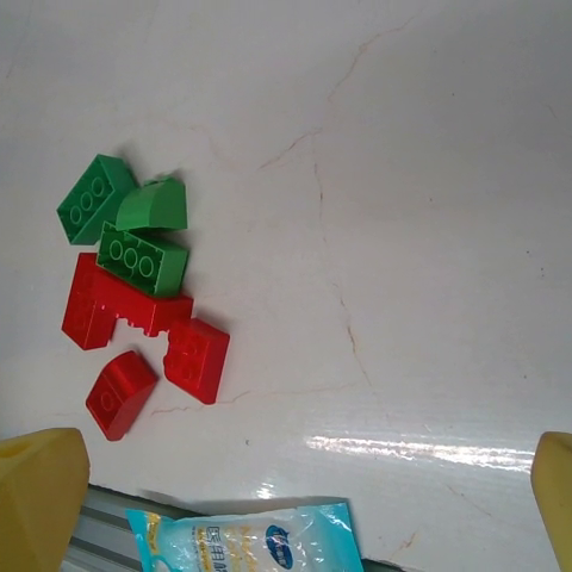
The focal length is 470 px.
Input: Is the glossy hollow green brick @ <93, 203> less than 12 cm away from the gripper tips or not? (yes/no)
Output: no
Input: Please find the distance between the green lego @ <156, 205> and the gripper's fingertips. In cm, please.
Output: 22.5
